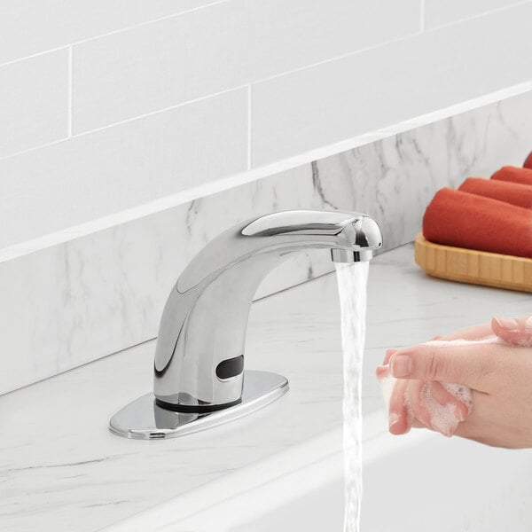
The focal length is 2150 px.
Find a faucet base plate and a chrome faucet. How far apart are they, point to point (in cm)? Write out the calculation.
Faucet base plate: at (189, 423), depth: about 163.0 cm
Chrome faucet: at (224, 316), depth: about 162.0 cm
Gap across the image: about 8.5 cm
Depth gap = 163.0 - 162.0 = 1.0 cm
Distance = sqrt(gap across the image^2 + depth gap^2) = sqrt(8.5^2 + 1.0^2) = 8.6 cm
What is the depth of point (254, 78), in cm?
184.1
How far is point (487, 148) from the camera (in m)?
2.136
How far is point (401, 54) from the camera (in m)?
2.008
